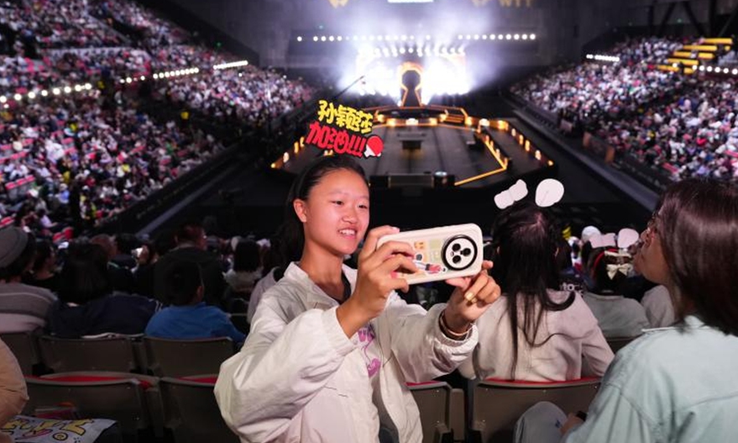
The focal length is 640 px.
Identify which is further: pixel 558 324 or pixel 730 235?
pixel 558 324

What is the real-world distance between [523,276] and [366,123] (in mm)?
3804

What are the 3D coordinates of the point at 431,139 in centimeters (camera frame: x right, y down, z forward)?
(247, -326, 2508)

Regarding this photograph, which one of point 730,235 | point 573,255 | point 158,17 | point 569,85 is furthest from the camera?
point 158,17

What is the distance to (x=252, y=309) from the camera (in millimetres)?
4229

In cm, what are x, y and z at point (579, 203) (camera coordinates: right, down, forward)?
(529, -46, 1568)

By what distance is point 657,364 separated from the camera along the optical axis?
141 centimetres

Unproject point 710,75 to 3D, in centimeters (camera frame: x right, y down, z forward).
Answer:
(1280, -547, 2294)

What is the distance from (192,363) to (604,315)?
8.40 feet

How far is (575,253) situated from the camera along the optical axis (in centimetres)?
887

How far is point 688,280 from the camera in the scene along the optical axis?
4.80 feet

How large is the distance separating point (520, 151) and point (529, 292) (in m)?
19.9

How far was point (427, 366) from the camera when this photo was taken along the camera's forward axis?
6.54 ft

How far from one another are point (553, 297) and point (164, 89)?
990 inches

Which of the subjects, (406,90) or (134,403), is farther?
(406,90)

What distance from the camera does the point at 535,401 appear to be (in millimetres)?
2844

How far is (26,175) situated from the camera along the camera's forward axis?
46.4 feet

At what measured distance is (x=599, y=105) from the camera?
84.9 ft

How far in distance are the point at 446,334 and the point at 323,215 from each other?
554 millimetres

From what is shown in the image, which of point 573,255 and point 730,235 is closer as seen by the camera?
point 730,235

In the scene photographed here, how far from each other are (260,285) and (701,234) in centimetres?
337

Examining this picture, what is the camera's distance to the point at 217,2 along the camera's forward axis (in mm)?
41825

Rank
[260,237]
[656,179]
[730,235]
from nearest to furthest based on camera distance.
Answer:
1. [730,235]
2. [260,237]
3. [656,179]
